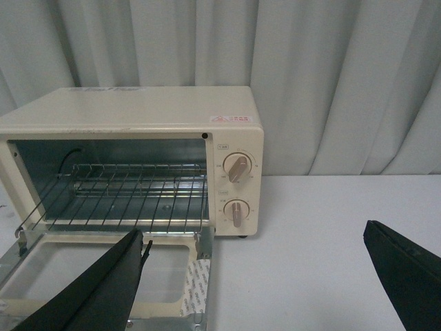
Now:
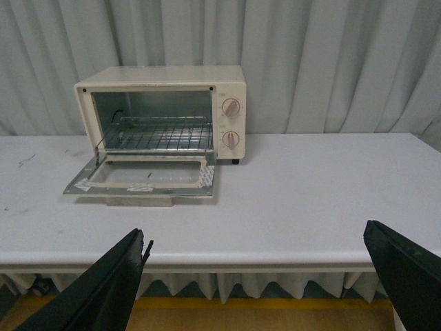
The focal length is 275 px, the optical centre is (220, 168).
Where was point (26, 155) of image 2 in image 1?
hidden
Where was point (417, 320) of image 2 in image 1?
on the gripper
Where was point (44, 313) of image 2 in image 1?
on the gripper
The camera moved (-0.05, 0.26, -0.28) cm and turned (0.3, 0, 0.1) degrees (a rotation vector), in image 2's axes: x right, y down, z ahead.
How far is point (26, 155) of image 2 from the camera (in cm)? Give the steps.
Same point in image 1: hidden, so can't triangulate
Depth ≈ 73.2 cm
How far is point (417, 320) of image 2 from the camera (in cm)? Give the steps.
Same point in image 1: it moves with the camera, so can't triangulate
Depth ≈ 7.8 cm
